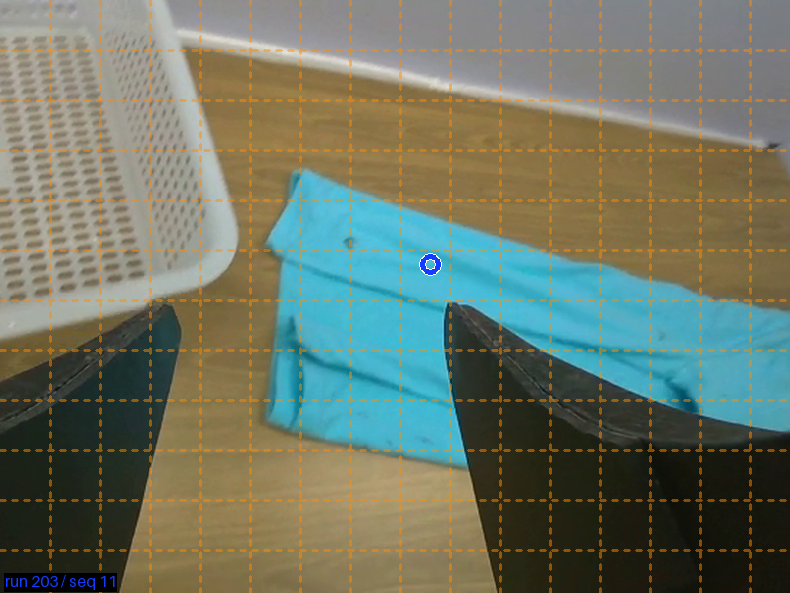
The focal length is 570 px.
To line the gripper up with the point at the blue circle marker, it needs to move 9.3 cm to the right.
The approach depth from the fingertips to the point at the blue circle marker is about 22.7 cm.
